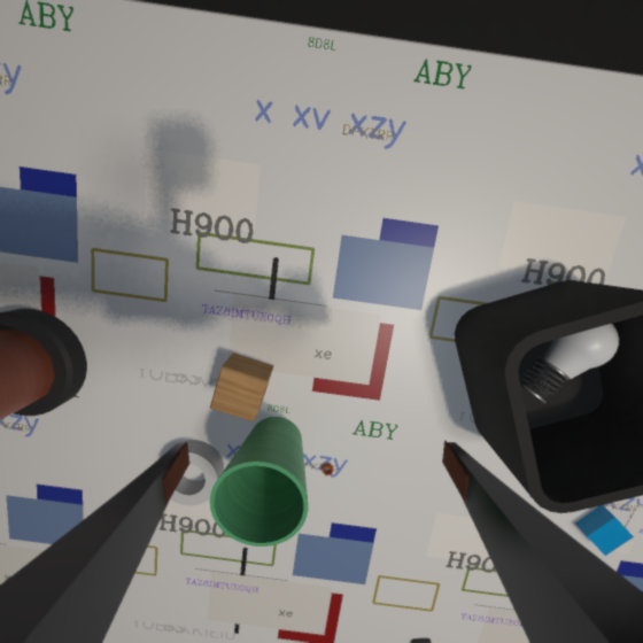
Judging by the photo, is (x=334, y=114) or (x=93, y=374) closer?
(x=334, y=114)

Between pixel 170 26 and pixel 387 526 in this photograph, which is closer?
pixel 170 26

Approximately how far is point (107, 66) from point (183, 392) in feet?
0.83

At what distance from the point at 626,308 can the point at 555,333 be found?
0.04 meters

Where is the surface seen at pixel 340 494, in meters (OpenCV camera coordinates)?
(0.018, 0.162, 0.319)

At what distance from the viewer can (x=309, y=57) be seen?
24.2cm

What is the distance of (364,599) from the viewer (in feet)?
1.13

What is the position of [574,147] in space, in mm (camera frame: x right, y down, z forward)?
(187, -128, 251)

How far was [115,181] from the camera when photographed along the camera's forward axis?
0.862 ft

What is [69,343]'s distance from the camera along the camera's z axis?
0.28 meters

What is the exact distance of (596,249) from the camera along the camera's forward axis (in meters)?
0.27

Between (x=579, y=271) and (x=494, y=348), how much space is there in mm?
122

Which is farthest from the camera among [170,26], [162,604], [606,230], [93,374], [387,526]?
[162,604]

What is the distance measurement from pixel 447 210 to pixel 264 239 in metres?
0.14

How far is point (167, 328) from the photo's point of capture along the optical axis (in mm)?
288

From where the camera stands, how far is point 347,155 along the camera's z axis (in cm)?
25.6

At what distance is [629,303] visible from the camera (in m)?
0.19
